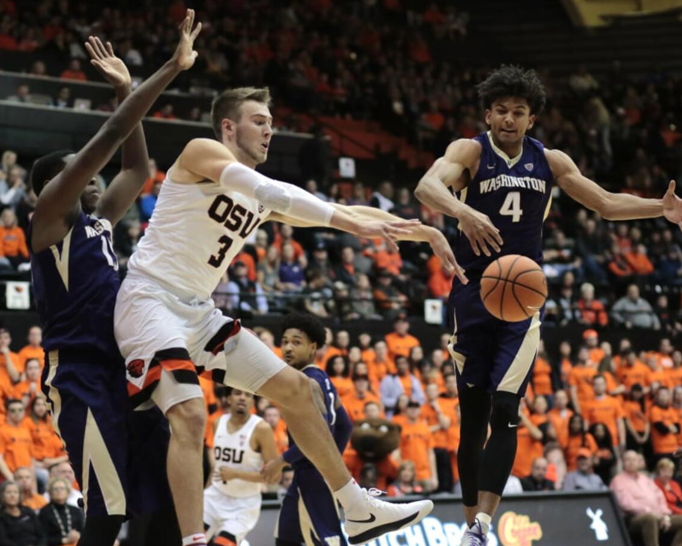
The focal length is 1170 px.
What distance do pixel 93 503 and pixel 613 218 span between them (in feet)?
10.9

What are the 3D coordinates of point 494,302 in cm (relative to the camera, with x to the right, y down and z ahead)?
(83, 16, 630)

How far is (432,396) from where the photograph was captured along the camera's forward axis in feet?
49.8

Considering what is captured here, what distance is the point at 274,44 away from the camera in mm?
25251

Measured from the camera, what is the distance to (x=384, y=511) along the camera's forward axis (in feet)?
19.1

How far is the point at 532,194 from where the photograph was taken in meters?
6.69

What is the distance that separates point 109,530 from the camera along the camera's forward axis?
536cm

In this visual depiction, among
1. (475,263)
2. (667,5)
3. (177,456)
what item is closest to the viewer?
(177,456)

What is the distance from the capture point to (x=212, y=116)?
241 inches

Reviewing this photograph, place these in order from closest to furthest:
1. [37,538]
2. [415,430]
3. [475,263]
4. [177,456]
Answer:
[177,456] < [475,263] < [37,538] < [415,430]

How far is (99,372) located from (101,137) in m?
1.12

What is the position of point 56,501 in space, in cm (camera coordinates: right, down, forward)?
(-272, 218, 1117)

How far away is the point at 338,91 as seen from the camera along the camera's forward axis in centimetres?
2538

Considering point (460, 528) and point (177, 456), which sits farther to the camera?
point (460, 528)

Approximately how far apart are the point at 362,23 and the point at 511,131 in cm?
2231

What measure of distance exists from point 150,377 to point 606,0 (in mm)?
24945

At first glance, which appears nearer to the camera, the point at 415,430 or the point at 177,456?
the point at 177,456

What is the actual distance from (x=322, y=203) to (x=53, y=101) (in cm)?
1466

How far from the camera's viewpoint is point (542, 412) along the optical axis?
16.1 metres

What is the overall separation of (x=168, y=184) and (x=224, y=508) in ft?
17.1

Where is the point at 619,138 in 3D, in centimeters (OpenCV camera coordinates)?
(665, -321, 2786)

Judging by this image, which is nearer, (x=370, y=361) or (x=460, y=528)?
(x=460, y=528)

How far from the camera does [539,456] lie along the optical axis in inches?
603
